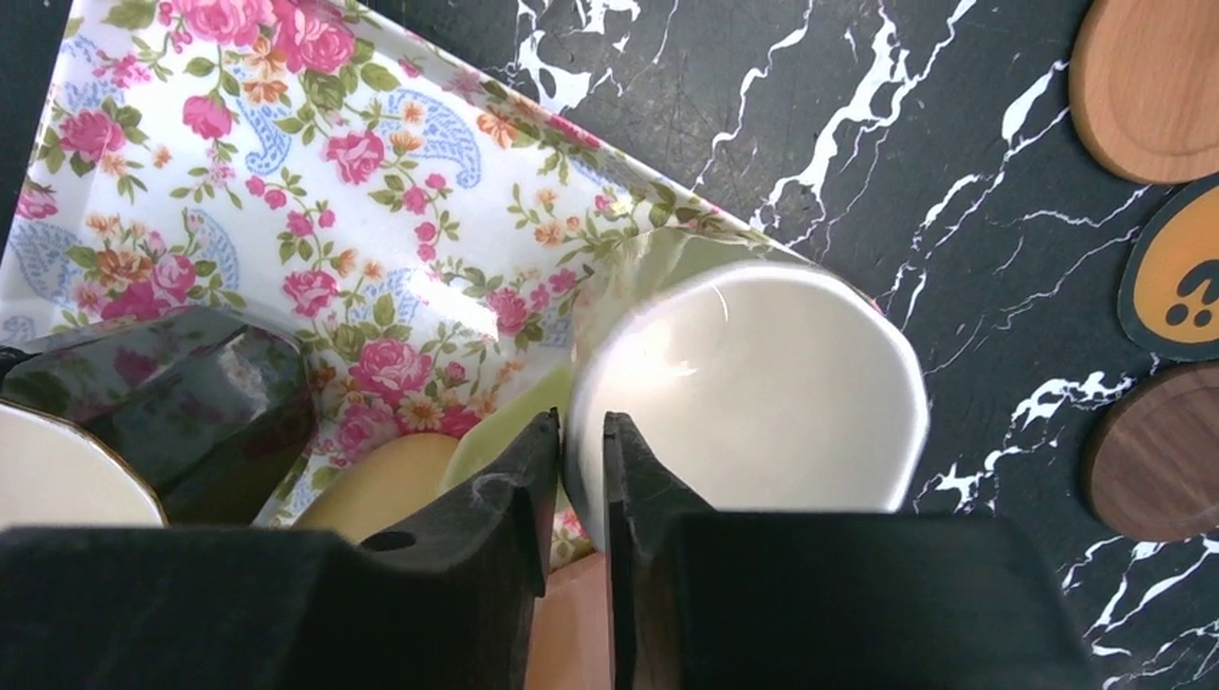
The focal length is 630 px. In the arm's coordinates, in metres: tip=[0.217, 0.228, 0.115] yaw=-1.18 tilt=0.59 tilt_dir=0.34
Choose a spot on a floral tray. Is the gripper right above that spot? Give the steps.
Floral tray: at (293, 176)
Going straight down, the gripper lands at: (577, 425)
Gap right in the picture ≈ -0.101 m
Gap up in the picture ≈ 0.058 m
Picture right, in the arm's axes = (cos(yaw), sin(yaw)) = (cos(-1.18), sin(-1.18)) = (0.381, -0.925)
Picture up, in the arm's axes = (-sin(yaw), cos(yaw)) = (0.925, 0.381)
Move = gap right × picture right + gap up × picture up = -0.101 × (0.381, -0.925) + 0.058 × (0.925, 0.381) = (0.015, 0.116) m
New position = tip + move = (0.217, 0.228) + (0.015, 0.116) = (0.232, 0.344) m
Length of the move = √(0.015² + 0.116²) = 0.117 m
Lined up (within 0.02 m)? 0.117 ≥ 0.02, so no
